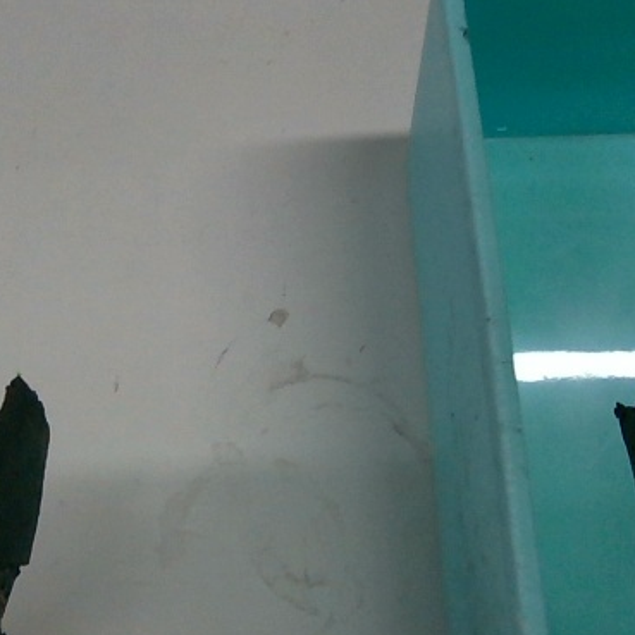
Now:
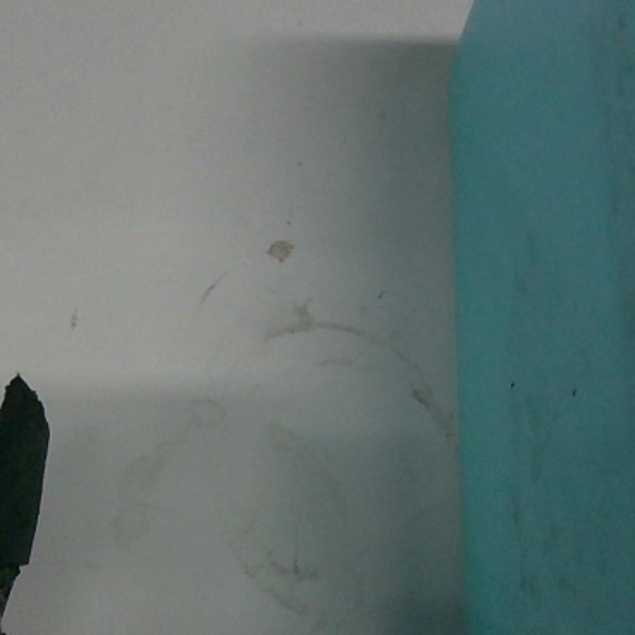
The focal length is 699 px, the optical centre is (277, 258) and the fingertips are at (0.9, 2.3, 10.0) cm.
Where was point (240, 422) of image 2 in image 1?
[254, 459]
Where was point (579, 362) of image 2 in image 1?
[474, 397]
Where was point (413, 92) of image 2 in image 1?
[379, 178]
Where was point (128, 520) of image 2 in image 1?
[169, 545]
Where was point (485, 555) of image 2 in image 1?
[452, 552]
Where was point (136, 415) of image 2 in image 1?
[170, 459]
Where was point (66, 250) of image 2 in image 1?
[106, 328]
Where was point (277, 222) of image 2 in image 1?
[274, 295]
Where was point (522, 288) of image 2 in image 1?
[450, 339]
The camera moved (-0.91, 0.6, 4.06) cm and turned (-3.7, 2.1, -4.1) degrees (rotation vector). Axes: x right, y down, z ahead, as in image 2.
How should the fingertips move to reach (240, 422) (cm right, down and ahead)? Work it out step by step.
Same point in image 1: (254, 459)
Lens distortion: small
Without the rotation = (254, 459) rotated by (3.7, -2.1, 4.1) degrees = (216, 408)
Shift in x = 216 - 240 = -24 px
Pixels from centre = 216 - 277 = -61 px
Depth = (focal length * move right - pixels from centre * move ahead) / shift = (699 * (-0.91) - (-61) * 4.06) / (-24) = (-636.09 - (-247.66)) / (-24) = -388.43 / (-24) = 16.2 cm
Right of the camera = (x - centre x) * depth / focal length = (240 - 277) * 16.2 / 699 = -0.9 cm
Down from the camera = (y - centre y) * depth / focal length = (422 - 258) * 16.2 / 699 = 3.8 cm
Offset = (right, down, depth) - fingertips = (-0.9, 3.8, 16.2) - (0.9, 2.3, 10.0) = (-1.8, 1.5, 6.2) cm
Between the fingers? no
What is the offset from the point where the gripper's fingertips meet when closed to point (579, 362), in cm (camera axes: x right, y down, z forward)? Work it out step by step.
Same point in image 1: (474, 397)
Lens distortion: small
Without the rotation = (474, 397) rotated by (3.7, -2.1, 4.1) degrees = (436, 362)
Shift in x = 436 - 579 = -143 px
Pixels from centre = 436 - 277 = 159 px
Depth = (focal length * move right - pixels from centre * move ahead) / shift = (699 * (-0.91) - 159 * 4.06) / (-143) = (-636.09 - 645.54) / (-143) = -1281.63 / (-143) = 9.0 cm
Right of the camera = (x - centre x) * depth / focal length = (579 - 277) * 9.0 / 699 = 3.9 cm
Down from the camera = (y - centre y) * depth / focal length = (362 - 258) * 9.0 / 699 = 1.3 cm
Offset = (right, down, depth) - fingertips = (3.9, 1.3, 9.0) - (0.9, 2.3, 10.0) = (3.0, -1.0, -1.0) cm
Between the fingers? maybe
